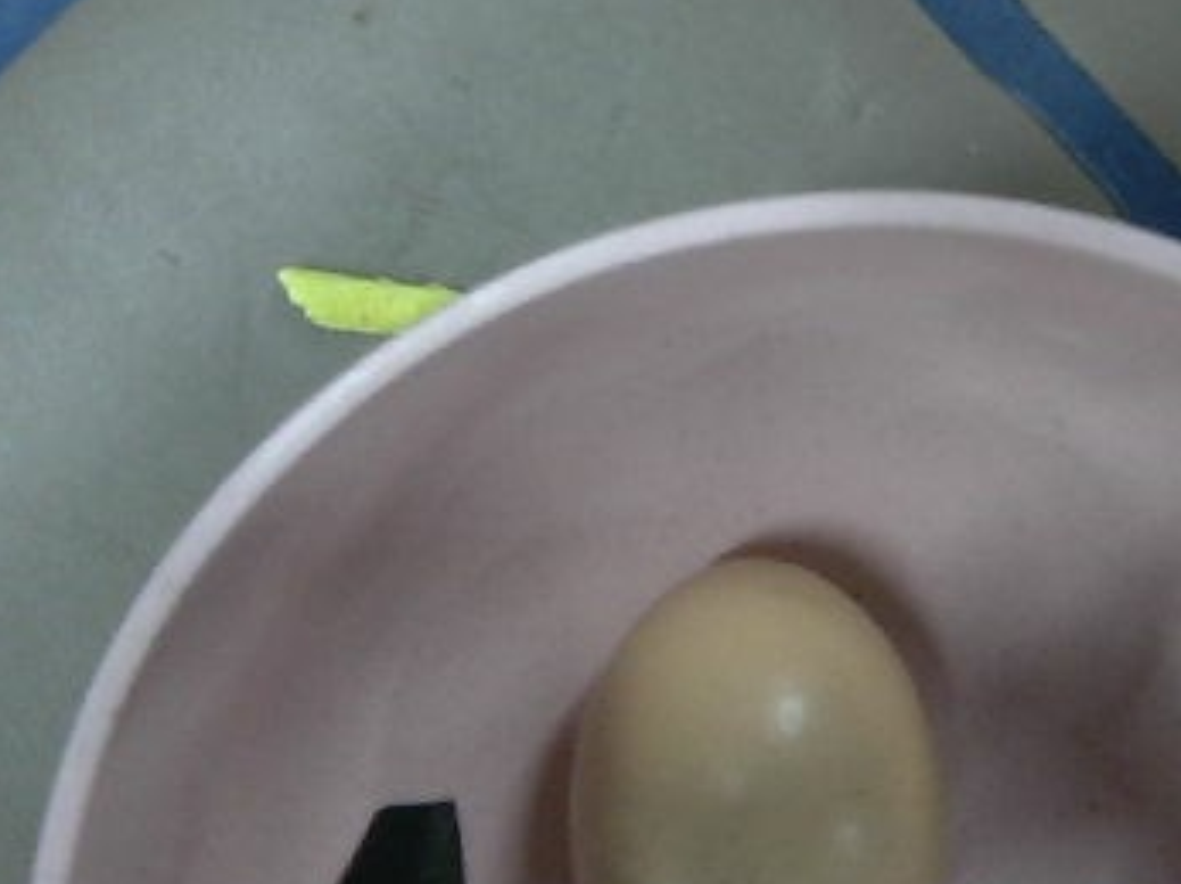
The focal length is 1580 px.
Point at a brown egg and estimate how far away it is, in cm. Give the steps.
Pixel: (759, 844)
Opposite edges: (571, 819), (940, 819)
Span in the image = 940 - 571 = 369 px
Real span ~ 4.2 cm
Distance = focal length * real span / span in the image = 1580 * 4.2 / 369 = 18.0 cm
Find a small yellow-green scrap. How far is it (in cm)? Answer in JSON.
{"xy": [343, 302], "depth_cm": 20.3}
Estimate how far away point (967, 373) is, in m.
0.185
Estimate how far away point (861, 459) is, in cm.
19.7
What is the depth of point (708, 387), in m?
0.188
